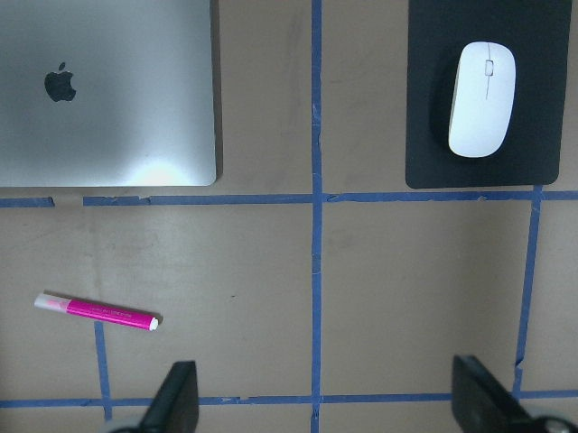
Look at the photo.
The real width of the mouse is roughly 0.060 metres.
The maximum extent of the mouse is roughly 0.113 metres.
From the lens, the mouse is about 0.411 metres away.
